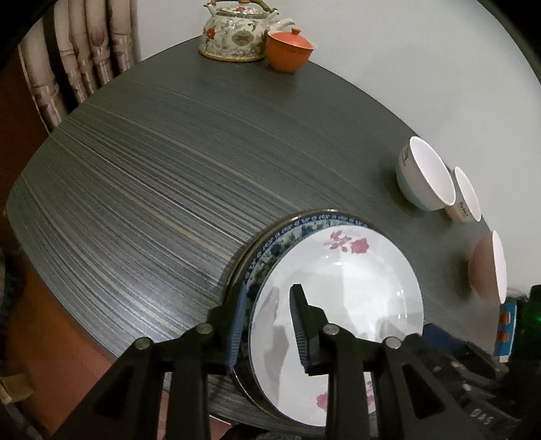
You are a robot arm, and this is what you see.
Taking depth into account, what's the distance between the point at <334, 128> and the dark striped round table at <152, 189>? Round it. My estimate is 24 cm.
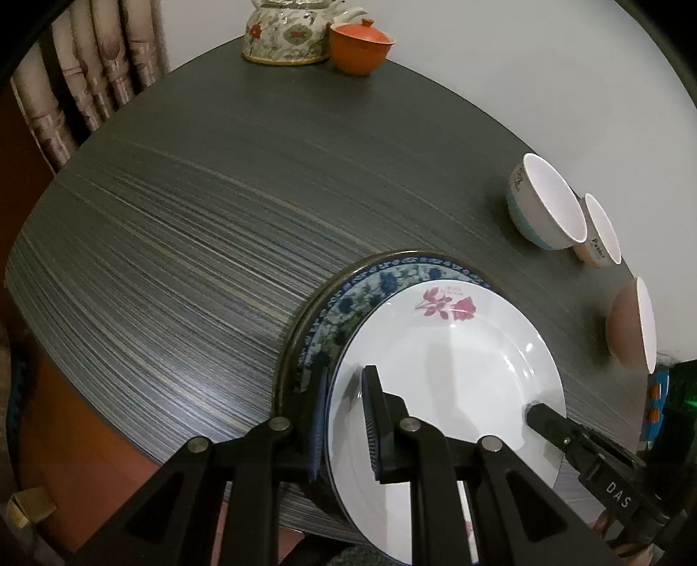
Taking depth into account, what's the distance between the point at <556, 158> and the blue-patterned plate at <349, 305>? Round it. My estimate is 46 cm.
